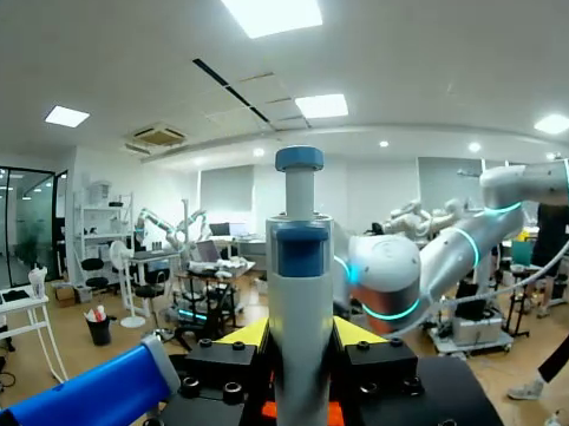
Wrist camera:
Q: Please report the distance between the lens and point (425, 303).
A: 33.9 cm.
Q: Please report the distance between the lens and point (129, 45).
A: 145.1 cm.
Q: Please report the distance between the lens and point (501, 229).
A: 38.8 cm.
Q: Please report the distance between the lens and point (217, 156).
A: 501.1 cm.
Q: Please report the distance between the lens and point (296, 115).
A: 335.1 cm.
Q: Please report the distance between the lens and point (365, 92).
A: 258.7 cm.
